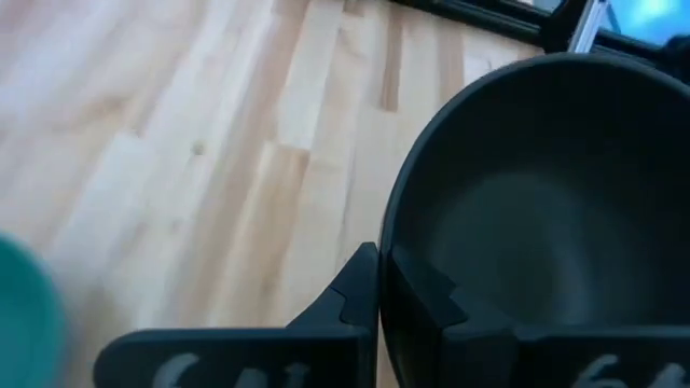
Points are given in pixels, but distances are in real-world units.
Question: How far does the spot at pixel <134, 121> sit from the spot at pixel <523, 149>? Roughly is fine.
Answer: Around 33cm.

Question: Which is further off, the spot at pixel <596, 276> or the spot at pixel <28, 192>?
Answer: The spot at pixel <28, 192>.

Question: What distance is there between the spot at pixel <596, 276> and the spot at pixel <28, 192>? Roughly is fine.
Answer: Around 39cm.

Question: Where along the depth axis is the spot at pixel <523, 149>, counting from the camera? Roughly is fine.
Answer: Around 15cm.

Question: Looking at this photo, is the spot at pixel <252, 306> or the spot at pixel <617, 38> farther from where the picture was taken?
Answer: The spot at pixel <617, 38>.

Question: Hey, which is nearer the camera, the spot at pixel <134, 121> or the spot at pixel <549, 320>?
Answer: The spot at pixel <549, 320>.

